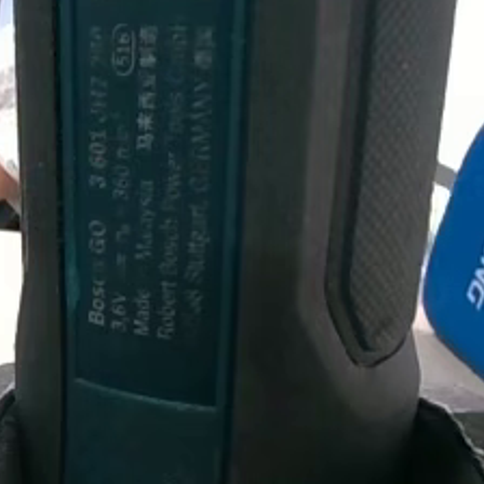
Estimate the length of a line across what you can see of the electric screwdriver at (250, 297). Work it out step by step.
Physical span ≈ 3.2 cm
Endpoints: (22, 297), (415, 297)
Span in pixels = 415 - 22 = 393 px
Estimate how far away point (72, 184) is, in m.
0.064
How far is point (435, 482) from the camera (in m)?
0.075
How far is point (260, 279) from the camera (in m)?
0.062
